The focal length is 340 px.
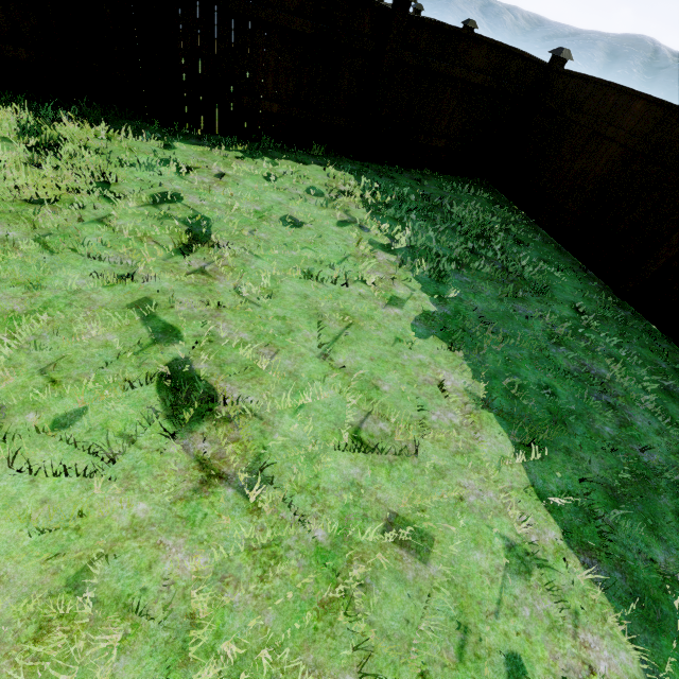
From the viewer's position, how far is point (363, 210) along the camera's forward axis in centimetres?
479

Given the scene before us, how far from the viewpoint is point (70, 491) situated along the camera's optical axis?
1.72 m

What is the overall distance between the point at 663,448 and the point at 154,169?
6.07m

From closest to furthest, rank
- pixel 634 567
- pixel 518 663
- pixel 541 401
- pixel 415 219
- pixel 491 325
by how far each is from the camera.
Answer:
pixel 518 663, pixel 634 567, pixel 541 401, pixel 491 325, pixel 415 219

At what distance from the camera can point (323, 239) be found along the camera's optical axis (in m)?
4.00

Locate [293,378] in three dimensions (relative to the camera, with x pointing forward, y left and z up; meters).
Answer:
(2.54, 0.34, -0.29)

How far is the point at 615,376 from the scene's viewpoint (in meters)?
3.56

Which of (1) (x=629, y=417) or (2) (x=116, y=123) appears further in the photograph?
(2) (x=116, y=123)

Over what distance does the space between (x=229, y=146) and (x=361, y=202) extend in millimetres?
2203

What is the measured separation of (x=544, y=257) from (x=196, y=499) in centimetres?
562

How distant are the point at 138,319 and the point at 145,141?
3448 millimetres

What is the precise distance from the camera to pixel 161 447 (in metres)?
1.98

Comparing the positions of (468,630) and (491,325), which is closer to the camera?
(468,630)

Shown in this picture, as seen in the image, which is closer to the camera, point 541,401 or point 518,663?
point 518,663

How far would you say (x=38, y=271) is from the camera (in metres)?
2.64

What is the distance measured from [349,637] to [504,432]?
1.78 m

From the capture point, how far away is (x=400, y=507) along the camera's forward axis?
2.07m

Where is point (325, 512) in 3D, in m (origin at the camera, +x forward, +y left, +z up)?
(1.95, 0.08, -1.00)

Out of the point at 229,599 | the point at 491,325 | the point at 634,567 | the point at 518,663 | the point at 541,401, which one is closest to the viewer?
the point at 229,599

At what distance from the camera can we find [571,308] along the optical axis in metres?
4.33

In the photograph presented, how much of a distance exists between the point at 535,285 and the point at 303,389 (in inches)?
144

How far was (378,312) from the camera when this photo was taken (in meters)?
3.31

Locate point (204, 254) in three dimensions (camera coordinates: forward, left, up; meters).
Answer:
(3.27, 1.30, 0.82)
